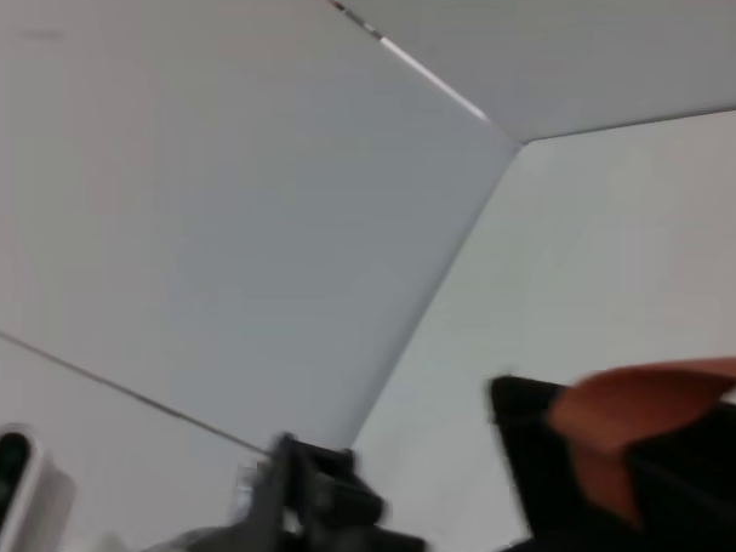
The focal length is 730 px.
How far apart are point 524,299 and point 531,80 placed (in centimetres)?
18.6

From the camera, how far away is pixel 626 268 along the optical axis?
1.701 ft

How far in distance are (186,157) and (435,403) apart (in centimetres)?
31.1

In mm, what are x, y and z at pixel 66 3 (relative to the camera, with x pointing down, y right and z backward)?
(-224, -247, -612)

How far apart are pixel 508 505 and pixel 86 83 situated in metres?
0.476

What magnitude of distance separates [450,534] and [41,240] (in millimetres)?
410

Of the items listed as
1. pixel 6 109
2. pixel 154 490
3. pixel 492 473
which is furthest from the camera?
pixel 154 490

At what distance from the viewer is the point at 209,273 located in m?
0.679

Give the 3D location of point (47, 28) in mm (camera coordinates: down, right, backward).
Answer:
(-202, -261, -610)

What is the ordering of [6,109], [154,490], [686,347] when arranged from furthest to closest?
1. [154,490]
2. [6,109]
3. [686,347]

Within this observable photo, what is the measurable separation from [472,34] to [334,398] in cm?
36.7

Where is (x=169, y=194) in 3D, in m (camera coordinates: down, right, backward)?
(-0.072, -0.176, -0.658)

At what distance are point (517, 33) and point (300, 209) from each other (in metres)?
0.254

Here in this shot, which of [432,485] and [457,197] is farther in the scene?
[457,197]

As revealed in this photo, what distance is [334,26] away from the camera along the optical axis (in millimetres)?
687

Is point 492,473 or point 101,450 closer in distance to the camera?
point 492,473

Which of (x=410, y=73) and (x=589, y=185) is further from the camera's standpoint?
(x=410, y=73)

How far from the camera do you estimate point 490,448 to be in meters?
0.551

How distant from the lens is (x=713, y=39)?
18.27 inches

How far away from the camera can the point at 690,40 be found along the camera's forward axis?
476 millimetres

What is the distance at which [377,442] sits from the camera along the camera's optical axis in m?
0.700

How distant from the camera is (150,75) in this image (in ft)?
2.102

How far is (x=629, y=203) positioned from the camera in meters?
0.551
